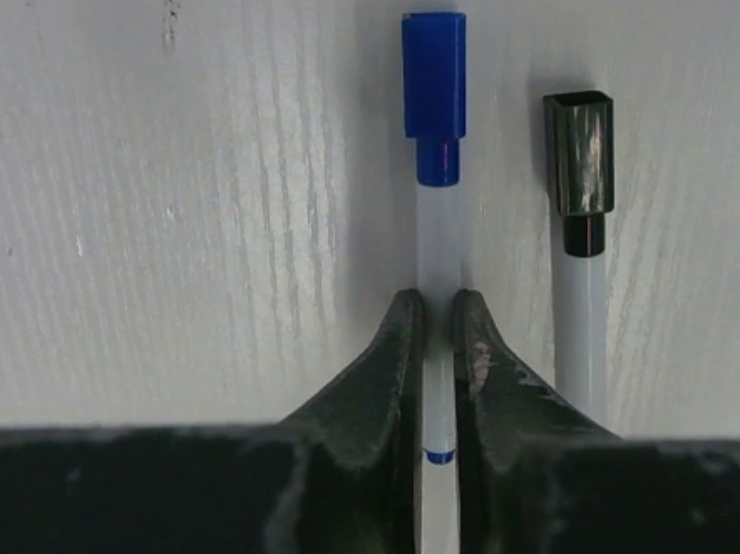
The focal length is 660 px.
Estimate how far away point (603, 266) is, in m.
0.145
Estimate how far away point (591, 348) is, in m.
0.152
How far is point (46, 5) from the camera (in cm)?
12.4
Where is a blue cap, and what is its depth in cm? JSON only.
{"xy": [434, 35], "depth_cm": 12.1}
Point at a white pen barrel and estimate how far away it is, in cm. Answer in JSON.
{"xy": [583, 277], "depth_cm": 14.5}
